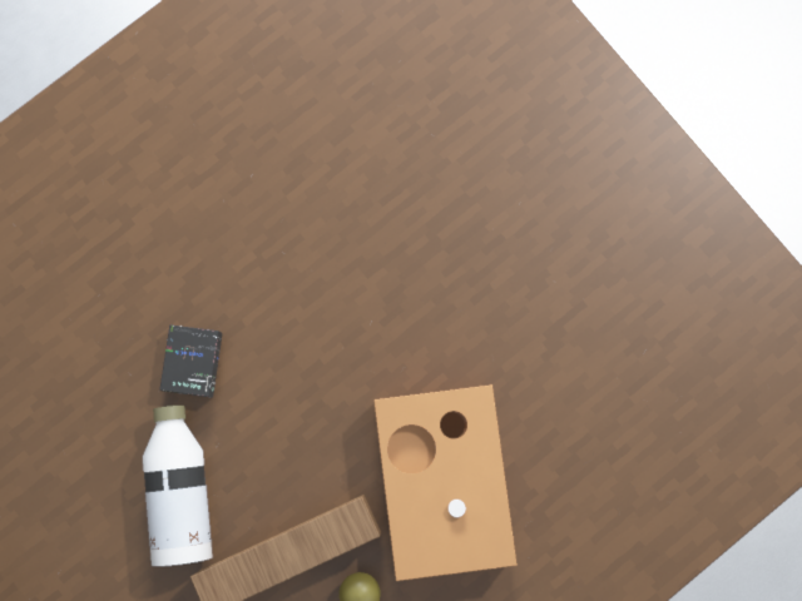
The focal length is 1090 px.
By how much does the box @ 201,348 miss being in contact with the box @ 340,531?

roughly 0.15 meters

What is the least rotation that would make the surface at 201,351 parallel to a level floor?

roughly 0°

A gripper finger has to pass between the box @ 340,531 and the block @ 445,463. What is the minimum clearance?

roughly 0.01 meters

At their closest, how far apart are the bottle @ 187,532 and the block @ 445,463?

roughly 0.17 meters

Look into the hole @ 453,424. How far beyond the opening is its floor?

roughly 0.05 meters

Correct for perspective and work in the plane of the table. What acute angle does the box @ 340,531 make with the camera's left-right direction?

roughly 25°

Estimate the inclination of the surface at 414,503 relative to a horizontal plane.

roughly 0°

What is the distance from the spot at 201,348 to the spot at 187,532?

roughly 0.18 meters

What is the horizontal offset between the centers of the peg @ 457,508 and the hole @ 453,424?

roughly 0.08 meters

